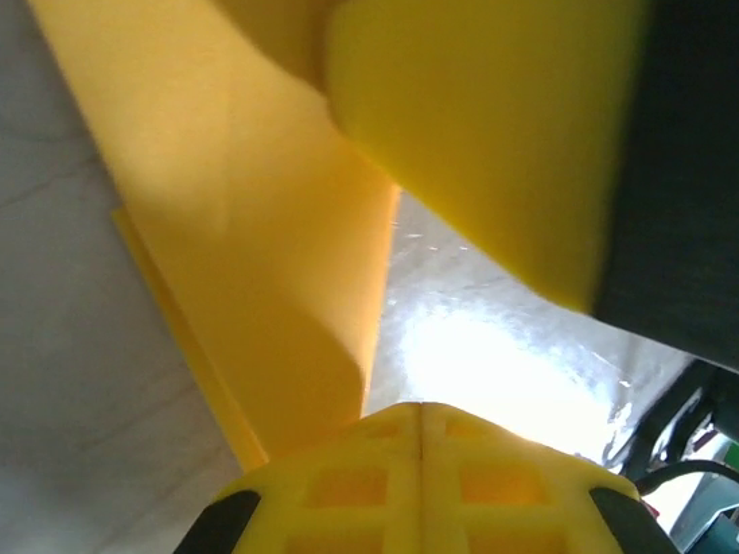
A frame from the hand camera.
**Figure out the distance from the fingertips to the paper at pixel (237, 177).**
2.2 inches

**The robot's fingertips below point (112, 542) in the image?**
no

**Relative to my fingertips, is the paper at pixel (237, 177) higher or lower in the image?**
higher

